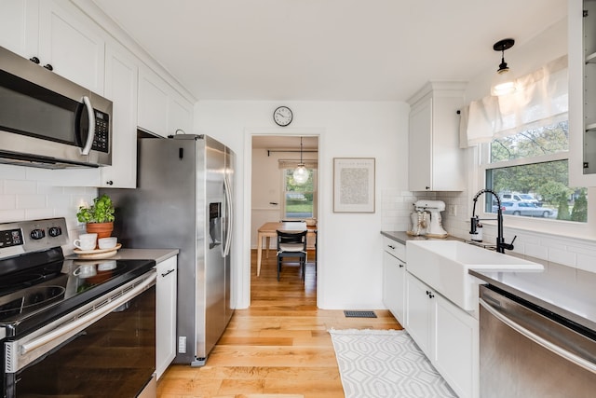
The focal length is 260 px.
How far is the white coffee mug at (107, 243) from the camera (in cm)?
174.5
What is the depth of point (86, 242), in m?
1.667
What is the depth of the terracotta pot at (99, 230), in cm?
178.7
